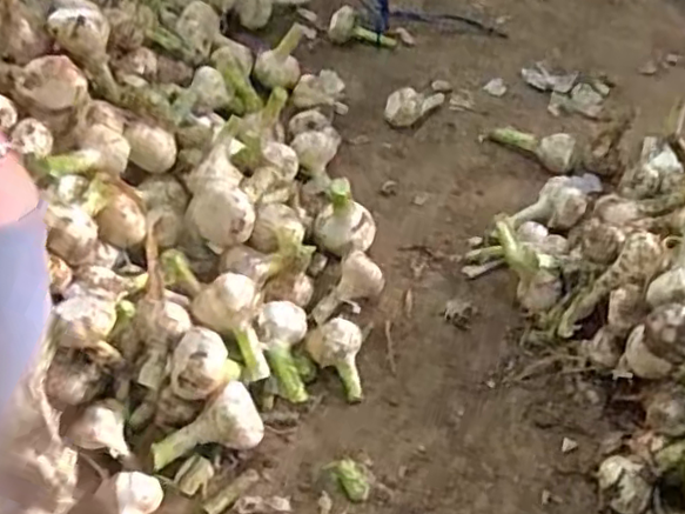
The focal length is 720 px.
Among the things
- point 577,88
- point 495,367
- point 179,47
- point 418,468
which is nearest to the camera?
point 418,468

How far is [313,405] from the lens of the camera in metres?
0.685

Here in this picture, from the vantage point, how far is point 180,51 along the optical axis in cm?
84.0

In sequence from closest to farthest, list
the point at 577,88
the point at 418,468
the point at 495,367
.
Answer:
the point at 418,468
the point at 495,367
the point at 577,88

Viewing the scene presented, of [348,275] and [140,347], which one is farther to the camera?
[348,275]

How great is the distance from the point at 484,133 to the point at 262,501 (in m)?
0.530

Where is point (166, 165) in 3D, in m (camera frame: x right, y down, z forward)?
(-0.182, -0.094, 0.759)

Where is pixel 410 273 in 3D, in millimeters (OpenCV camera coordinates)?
(77, 19, 796)

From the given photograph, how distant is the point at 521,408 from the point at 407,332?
13.7 cm

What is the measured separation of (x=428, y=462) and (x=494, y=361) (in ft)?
0.438

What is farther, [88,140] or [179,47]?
[179,47]

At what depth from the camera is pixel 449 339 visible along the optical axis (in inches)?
28.70

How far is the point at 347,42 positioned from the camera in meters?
0.980

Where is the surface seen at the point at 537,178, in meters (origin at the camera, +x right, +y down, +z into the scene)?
(0.244, -0.097, 0.884)

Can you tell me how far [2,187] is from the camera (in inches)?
14.11

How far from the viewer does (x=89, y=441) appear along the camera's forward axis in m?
0.618

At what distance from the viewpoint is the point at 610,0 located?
1.053 metres

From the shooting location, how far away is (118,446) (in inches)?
24.57

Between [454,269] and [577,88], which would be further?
[577,88]

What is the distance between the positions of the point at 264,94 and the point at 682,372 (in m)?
0.582

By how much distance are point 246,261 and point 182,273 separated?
66mm

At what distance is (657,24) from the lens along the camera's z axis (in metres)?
1.022

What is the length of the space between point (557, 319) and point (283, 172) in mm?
331
